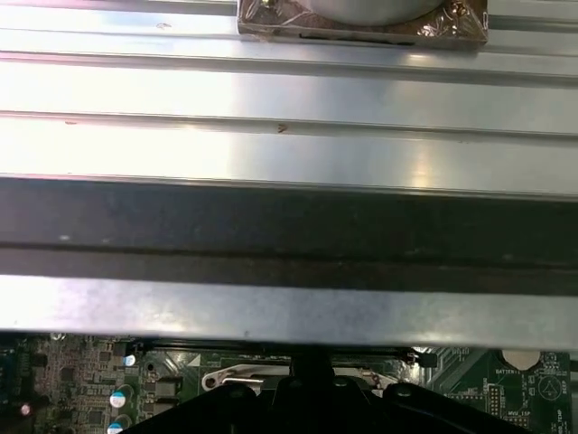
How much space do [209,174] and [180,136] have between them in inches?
1.22

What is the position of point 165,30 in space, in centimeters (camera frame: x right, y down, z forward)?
(-7.9, -12.5, 23.3)

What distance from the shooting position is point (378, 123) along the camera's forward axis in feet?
0.751

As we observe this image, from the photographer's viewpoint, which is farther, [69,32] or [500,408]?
[69,32]

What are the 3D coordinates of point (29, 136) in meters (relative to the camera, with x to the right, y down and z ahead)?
(-0.165, -0.054, 0.226)

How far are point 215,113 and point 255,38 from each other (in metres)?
0.056

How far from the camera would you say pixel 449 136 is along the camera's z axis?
23.0cm

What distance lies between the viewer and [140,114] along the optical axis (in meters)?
0.227

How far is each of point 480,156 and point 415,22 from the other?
95 mm

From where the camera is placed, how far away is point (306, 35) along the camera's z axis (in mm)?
229

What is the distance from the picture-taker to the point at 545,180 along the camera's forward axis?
0.227 m

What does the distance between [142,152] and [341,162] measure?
128 mm

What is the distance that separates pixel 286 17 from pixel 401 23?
0.072 metres

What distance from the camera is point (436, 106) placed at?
0.231m

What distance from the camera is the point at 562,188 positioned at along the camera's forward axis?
226mm

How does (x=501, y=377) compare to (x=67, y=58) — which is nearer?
(x=501, y=377)

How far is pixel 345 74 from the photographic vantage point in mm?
232

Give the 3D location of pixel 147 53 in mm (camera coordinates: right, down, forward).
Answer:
(-90, -108, 230)

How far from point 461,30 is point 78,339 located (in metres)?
0.288

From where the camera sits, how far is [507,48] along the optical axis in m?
0.234

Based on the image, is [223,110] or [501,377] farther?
[223,110]
